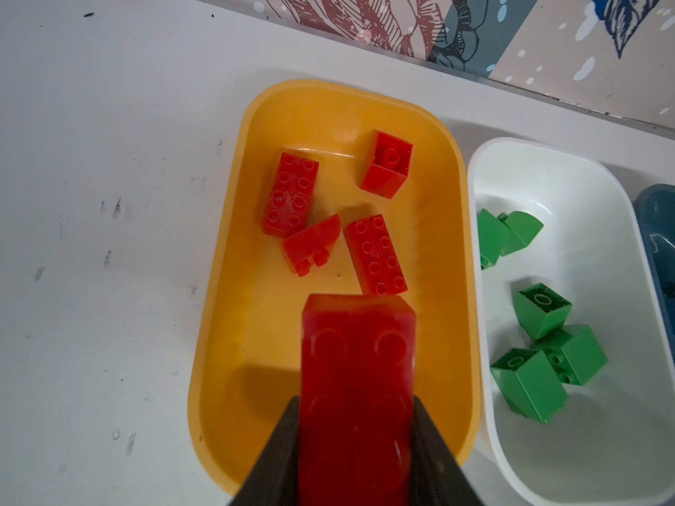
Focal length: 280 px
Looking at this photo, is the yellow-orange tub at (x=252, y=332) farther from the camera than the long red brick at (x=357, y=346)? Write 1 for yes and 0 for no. 1
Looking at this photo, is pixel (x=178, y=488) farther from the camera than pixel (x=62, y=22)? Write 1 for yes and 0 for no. 0
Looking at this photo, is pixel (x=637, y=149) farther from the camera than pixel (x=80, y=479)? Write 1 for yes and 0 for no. 1
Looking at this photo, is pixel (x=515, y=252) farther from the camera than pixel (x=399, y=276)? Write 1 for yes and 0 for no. 1
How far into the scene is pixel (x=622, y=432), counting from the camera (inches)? 8.5 inches
